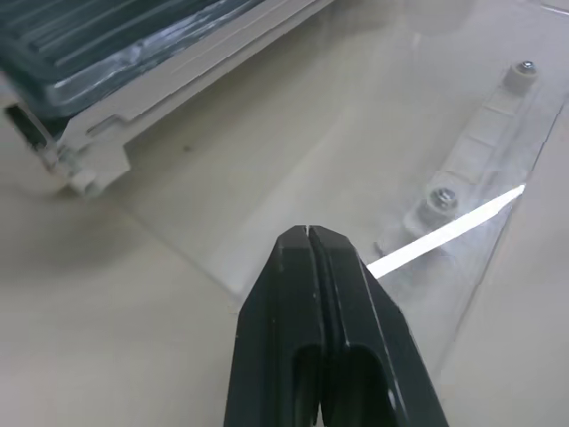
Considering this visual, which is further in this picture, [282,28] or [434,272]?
[282,28]

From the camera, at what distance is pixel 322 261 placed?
2.82 inches

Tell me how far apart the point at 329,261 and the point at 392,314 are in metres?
0.016

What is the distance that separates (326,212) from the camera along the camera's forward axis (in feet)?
0.480

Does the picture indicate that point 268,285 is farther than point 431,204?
No

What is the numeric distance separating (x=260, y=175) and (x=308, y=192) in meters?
0.024

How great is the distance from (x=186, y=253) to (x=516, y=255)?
12.5 cm

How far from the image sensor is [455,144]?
0.547 feet

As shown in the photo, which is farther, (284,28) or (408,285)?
(284,28)

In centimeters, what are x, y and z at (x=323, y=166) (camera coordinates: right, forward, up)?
(1.8, 16.3, 2.2)

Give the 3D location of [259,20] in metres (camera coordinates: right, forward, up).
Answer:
(-0.012, 0.160, 0.090)

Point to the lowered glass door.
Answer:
[374, 151]

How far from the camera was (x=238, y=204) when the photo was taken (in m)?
0.151

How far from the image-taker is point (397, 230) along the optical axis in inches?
5.38

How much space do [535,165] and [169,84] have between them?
160 mm

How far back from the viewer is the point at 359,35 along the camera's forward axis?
229 millimetres

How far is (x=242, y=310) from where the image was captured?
69 mm

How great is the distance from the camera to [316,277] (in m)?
0.067
